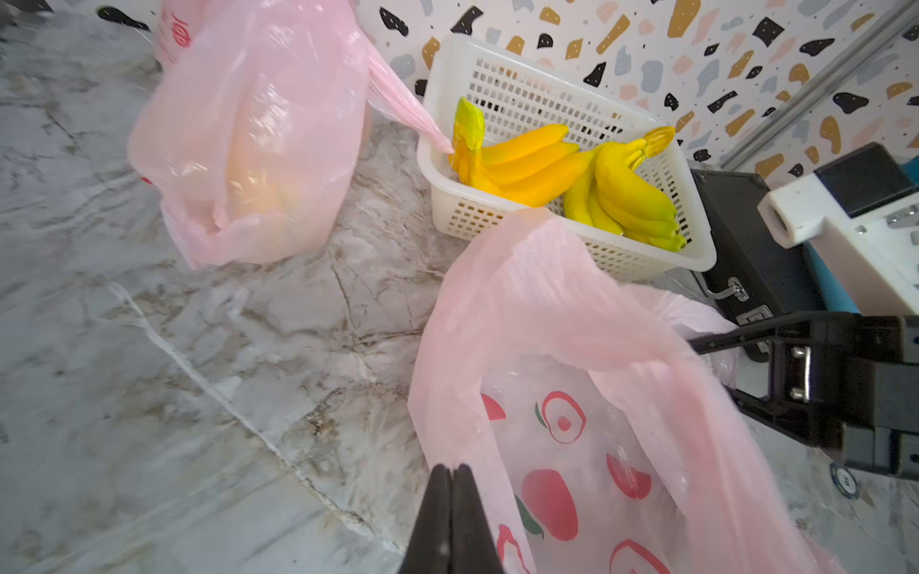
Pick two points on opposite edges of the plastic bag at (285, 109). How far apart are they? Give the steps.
True size ~ 17.9 cm
Edges: (162, 200), (372, 45)
Apparent size = sqrt((372 - 162)**2 + (200 - 45)**2) = 261 px
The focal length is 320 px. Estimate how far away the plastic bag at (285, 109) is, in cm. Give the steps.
Distance from the camera = focal length * true size / apparent size = 320 * 17.9 / 261 = 21.9 cm
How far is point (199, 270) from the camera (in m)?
0.29
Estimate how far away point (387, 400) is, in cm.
29.4
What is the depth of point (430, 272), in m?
0.36
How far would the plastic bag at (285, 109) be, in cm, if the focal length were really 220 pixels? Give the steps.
Distance from the camera = focal length * true size / apparent size = 220 * 17.9 / 261 = 15.1 cm
